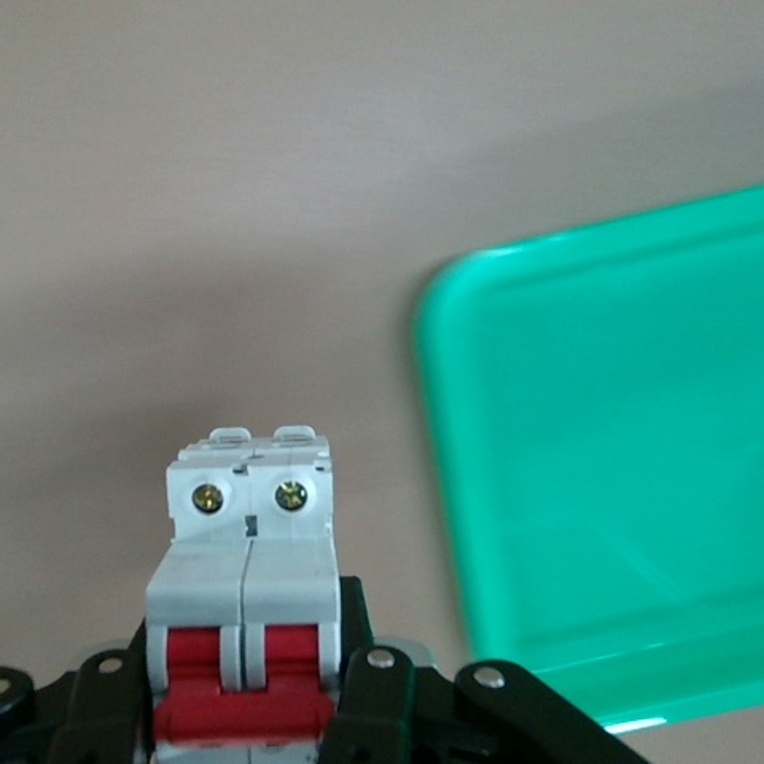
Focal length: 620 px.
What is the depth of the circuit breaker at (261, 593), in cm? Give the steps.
Real size ≈ 3.6 cm
Edge pixels: (147, 593), (341, 593)
Size in pixels = 341 − 147 = 194 px
Depth = focal length × real size / size in pixels = 620 × 3.6 / 194 = 11.5 cm
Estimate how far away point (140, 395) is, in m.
0.294
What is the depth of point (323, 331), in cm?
29.0
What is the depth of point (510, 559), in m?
0.324
